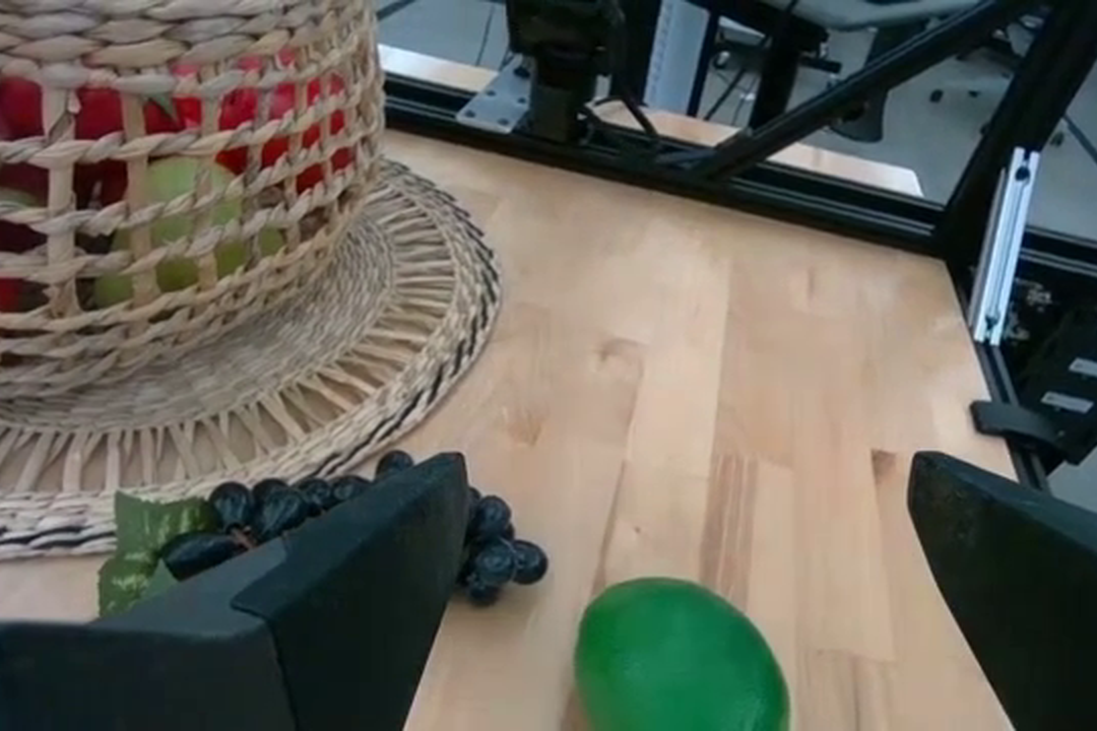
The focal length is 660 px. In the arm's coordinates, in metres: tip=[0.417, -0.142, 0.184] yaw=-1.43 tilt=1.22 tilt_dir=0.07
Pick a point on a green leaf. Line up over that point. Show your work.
Green leaf: at (153, 524)
Where the gripper would land: below the picture
Error right in the picture ≈ -0.155 m
Error up in the picture ≈ 0.070 m
Picture right, in the arm's axes = (cos(yaw), sin(yaw)) = (cos(-1.43), sin(-1.43)) = (0.140, -0.990)
Picture up, in the arm's axes = (-sin(yaw), cos(yaw)) = (0.990, 0.140)
Move = error right · picture right + error up · picture up = -0.155 · (0.140, -0.990) + 0.070 · (0.990, 0.140) = (0.048, 0.163) m
Goal = tip + move = (0.417, -0.142) + (0.048, 0.163) = (0.465, 0.021) m
Length of the move = √(0.048² + 0.163²) = 0.170 m
Lined up before moving (within 0.02 m)? 0.170 ≥ 0.02, so no
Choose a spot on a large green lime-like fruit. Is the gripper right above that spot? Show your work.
Large green lime-like fruit: at (675, 667)
Where the gripper would land: below the picture
Error right in the picture ≈ 0.032 m
Error up in the picture ≈ 0.032 m
Picture right, in the arm's axes = (cos(yaw), sin(yaw)) = (cos(-1.43), sin(-1.43)) = (0.140, -0.990)
Picture up, in the arm's axes = (-sin(yaw), cos(yaw)) = (0.990, 0.140)
Move = error right · picture right + error up · picture up = 0.032 · (0.140, -0.990) + 0.032 · (0.990, 0.140) = (0.036, -0.027) m
Goal = tip + move = (0.417, -0.142) + (0.036, -0.027) = (0.453, -0.169) m
Length of the move = √(0.036² + (-0.027)²) = 0.045 m
Lined up (within 0.02 m)? 0.045 ≥ 0.02, so no
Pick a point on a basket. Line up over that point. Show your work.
Basket: at (175, 114)
Where the gripper would land: below the picture
Error right in the picture ≈ -0.167 m
Error up in the picture ≈ 0.161 m
Picture right, in the arm's axes = (cos(yaw), sin(yaw)) = (cos(-1.43), sin(-1.43)) = (0.140, -0.990)
Picture up, in the arm's axes = (-sin(yaw), cos(yaw)) = (0.990, 0.140)
Move = error right · picture right + error up · picture up = -0.167 · (0.140, -0.990) + 0.161 · (0.990, 0.140) = (0.136, 0.188) m
Goal = tip + move = (0.417, -0.142) + (0.136, 0.188) = (0.553, 0.046) m
Length of the move = √(0.136² + 0.188²) = 0.232 m
Lined up before moving (within 0.02 m)? 0.232 ≥ 0.02, so no
